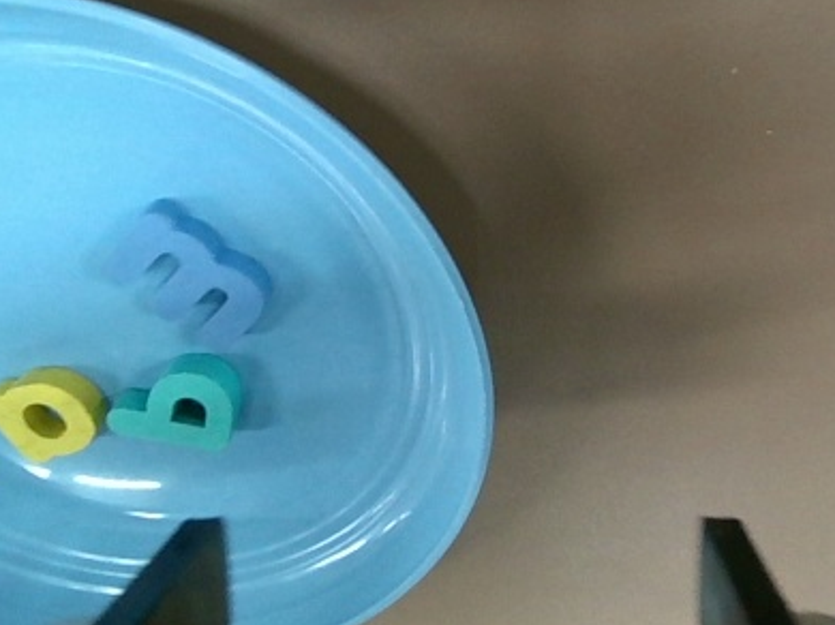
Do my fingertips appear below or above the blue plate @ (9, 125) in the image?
below
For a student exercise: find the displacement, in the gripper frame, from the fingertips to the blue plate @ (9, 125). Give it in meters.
0.103m to the left; 0.083m up; 0.026m forward
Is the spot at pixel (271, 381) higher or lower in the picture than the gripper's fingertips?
higher
